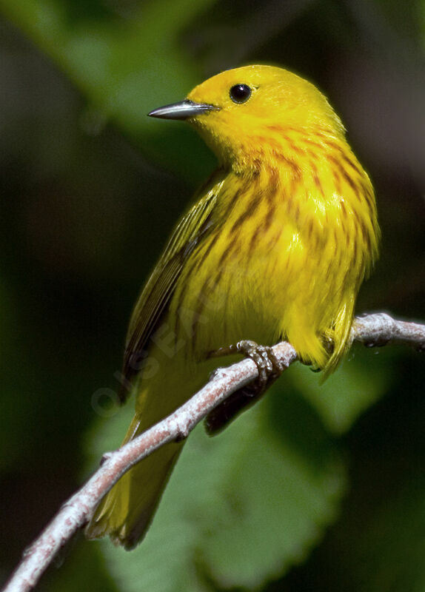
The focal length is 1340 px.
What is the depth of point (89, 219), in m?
0.300
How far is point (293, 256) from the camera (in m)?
0.249
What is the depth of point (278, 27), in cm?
26.3
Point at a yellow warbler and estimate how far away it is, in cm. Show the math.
Position in the image: (246, 258)
Opposite edges: (121, 543), (317, 92)
Size in pixels = sqrt((317 - 121)**2 + (543 - 92)**2) = 492 px
Actual size ~ 9.6 cm
Depth = focal length * actual size / size in pixels = 1340 * 9.6 / 492 = 26.1 cm
